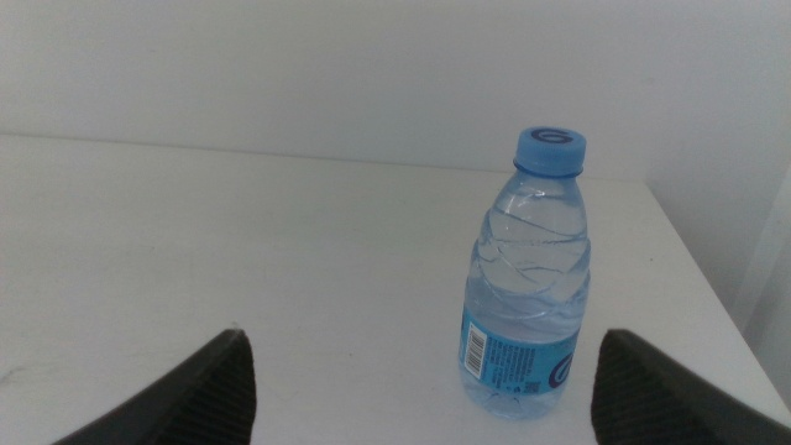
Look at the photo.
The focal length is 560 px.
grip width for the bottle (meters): 0.059
